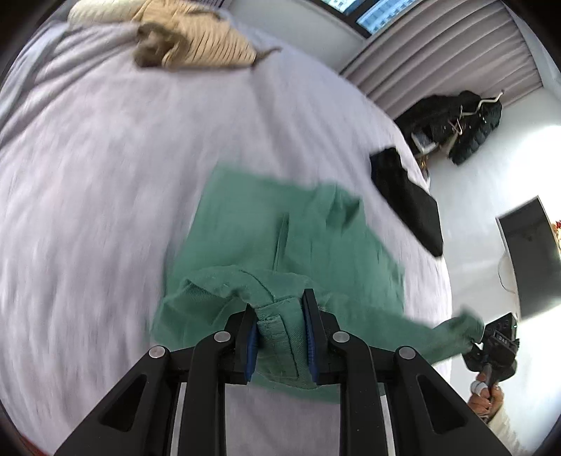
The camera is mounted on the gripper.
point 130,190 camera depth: 281 millimetres
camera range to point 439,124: 1264 millimetres
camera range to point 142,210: 282 millimetres
